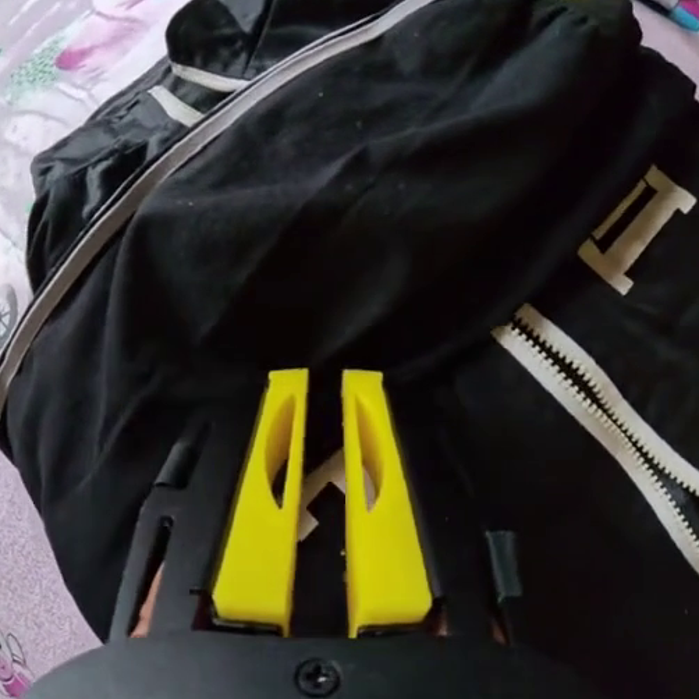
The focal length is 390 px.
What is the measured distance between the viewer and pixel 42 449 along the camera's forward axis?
0.167 metres

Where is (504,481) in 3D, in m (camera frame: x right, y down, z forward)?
(0.072, 0.059, 0.167)

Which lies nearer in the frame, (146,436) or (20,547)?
(146,436)

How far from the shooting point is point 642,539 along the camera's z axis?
0.150 metres

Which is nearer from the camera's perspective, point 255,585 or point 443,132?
point 255,585

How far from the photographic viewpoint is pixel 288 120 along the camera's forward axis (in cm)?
16.4

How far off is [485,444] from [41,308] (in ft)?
0.795

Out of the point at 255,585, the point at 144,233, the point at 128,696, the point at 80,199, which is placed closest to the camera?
the point at 128,696

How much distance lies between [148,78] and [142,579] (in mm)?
352

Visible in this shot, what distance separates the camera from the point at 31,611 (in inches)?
8.18

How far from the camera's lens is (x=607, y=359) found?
0.556 ft

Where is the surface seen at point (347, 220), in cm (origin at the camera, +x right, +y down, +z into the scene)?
(0.0, -4.9, 14.7)

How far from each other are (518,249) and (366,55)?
122 mm

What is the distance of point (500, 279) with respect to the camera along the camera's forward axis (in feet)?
0.545

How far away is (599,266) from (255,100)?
7.78 inches

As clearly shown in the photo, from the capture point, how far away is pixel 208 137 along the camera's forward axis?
0.170 metres

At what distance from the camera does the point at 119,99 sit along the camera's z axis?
9.79 inches

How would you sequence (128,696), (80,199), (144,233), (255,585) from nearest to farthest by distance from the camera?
(128,696) → (255,585) → (144,233) → (80,199)

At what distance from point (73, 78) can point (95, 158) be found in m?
0.202

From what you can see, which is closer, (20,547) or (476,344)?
(476,344)

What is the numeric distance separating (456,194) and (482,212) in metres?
0.013

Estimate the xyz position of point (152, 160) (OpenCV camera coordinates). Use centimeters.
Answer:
(-9.8, -9.8, 17.2)

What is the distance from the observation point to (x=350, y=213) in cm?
14.6
